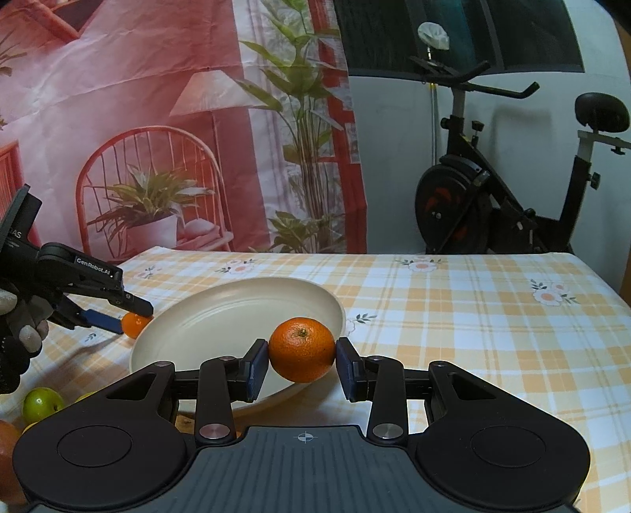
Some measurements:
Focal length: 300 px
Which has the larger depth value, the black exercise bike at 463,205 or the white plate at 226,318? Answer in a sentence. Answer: The black exercise bike is farther.
